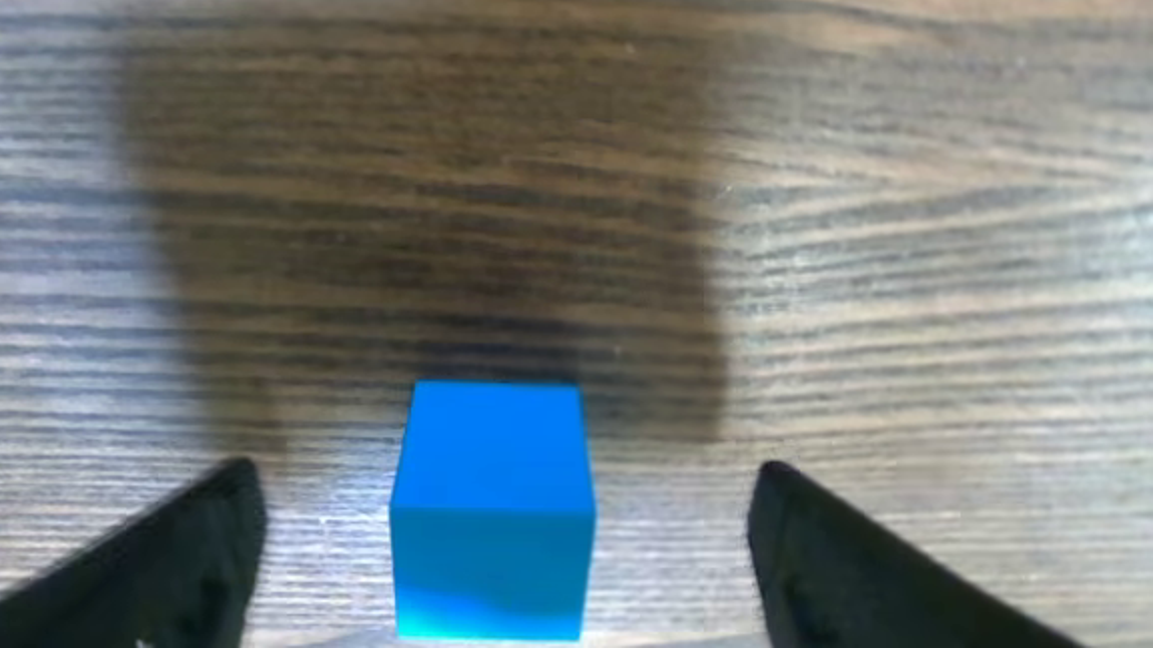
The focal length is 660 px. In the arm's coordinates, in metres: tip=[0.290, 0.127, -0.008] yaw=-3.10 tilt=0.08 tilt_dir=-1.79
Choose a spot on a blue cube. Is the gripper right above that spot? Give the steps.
Blue cube: at (492, 508)
Spot straight below the gripper: (510, 495)
Gap right in the picture ~ -0.003 m
Gap up in the picture ~ 0.011 m
Picture right, in the arm's axes = (cos(yaw), sin(yaw)) = (cos(-3.10), sin(-3.10)) = (-0.999, -0.042)
Picture up, in the arm's axes = (-sin(yaw), cos(yaw)) = (0.042, -0.999)
Move = gap right * picture right + gap up * picture up = -0.003 * (-0.999, -0.042) + 0.011 * (0.042, -0.999) = (0.003, -0.011) m
Target = tip + move = (0.290, 0.127) + (0.003, -0.011) = (0.293, 0.116) m
Length of the move = sqrt(0.003**2 + (-0.011)**2) = 0.011 m
Lined up (within 0.02 m)? 0.011 < 0.02, so yes
